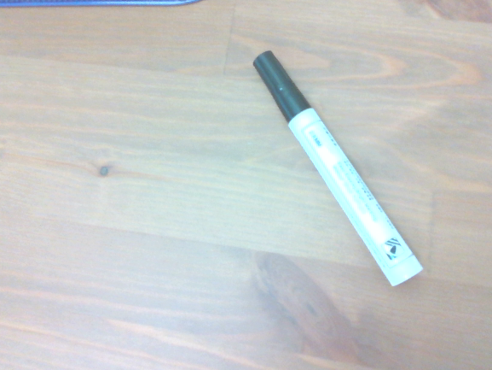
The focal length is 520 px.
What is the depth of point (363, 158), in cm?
27.4
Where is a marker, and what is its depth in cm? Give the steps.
Pixel: (397, 262)
Edges: (260, 55), (408, 278)
Apparent size = √((408 − 260)² + (278 − 55)²) = 268 px
True size ≈ 13.6 cm
Distance = focal length × true size / apparent size = 520 × 13.6 / 268 = 26.4 cm
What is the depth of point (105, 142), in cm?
29.3
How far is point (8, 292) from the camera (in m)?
0.282
